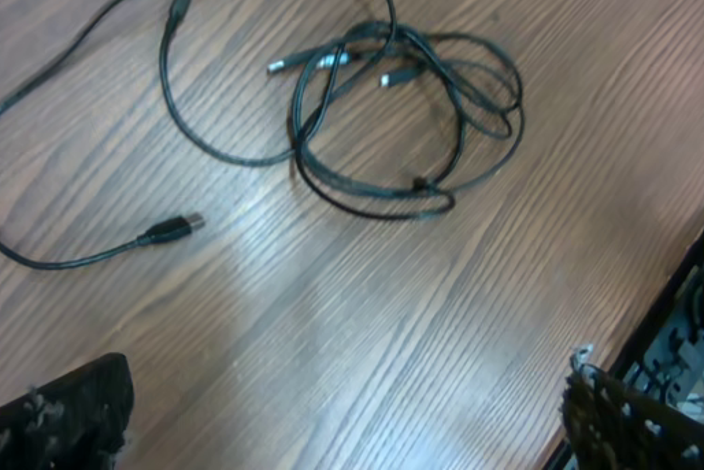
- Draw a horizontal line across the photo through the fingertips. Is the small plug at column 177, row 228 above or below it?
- Above
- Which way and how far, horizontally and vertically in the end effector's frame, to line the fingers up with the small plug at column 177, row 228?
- Left: 0.13 m, then down: 0.08 m
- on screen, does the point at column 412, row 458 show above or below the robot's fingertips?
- Below
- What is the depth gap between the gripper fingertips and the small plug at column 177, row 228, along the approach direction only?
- 0.23 m
